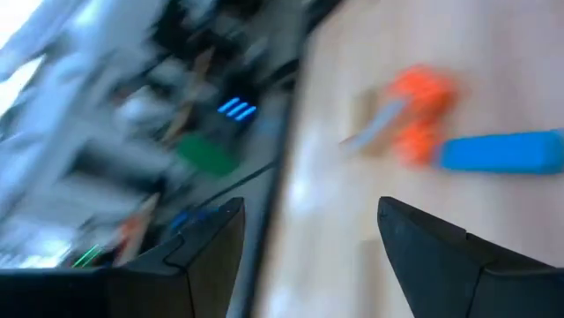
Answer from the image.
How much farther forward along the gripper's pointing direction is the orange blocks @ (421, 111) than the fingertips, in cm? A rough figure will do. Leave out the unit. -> 17
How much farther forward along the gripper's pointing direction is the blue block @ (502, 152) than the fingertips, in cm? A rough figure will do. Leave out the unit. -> 9
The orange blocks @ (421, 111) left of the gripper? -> No.
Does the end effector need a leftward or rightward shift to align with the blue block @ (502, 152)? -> right
